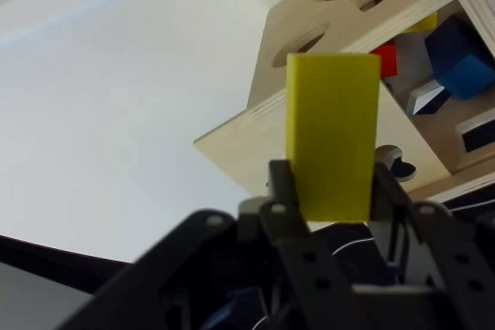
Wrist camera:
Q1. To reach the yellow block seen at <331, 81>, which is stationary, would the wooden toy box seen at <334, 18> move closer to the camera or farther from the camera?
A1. closer

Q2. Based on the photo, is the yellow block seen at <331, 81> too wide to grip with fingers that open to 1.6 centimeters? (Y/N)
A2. Y

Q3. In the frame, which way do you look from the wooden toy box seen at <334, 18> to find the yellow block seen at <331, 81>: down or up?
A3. down

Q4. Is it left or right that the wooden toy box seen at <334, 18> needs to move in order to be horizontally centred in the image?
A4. left

